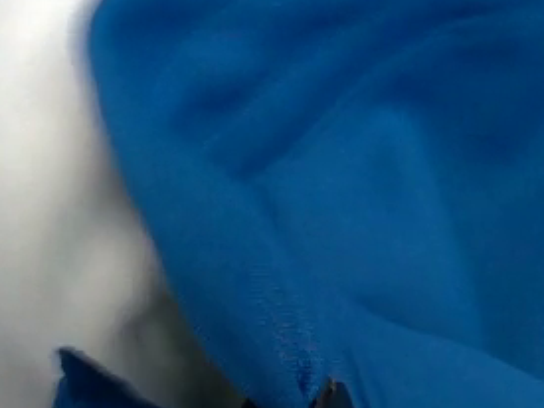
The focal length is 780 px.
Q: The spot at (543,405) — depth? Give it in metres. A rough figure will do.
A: 0.18 metres
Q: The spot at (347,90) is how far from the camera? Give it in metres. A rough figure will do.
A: 0.22 metres
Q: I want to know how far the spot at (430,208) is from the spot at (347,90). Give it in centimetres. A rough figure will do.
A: 4 centimetres
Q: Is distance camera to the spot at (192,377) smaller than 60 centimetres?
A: yes
